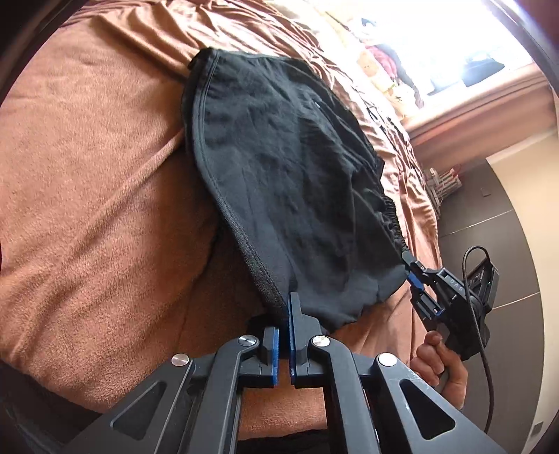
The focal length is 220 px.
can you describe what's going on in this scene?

a dark grey garment is spread out on a wrinkled orange-brown cloth, with a black and blue gripper reaching in from the bottom. on the right, another black device with a cable is held by a hand near the edge of the garment. there's a bright area at the top right, and the view is curved like a wide-angle lens.

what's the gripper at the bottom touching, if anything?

it's touching the lower end of the dark grey garment.

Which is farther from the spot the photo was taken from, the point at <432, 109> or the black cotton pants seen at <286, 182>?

That would be the point at <432, 109>.

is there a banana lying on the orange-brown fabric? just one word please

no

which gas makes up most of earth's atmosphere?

nitrogen

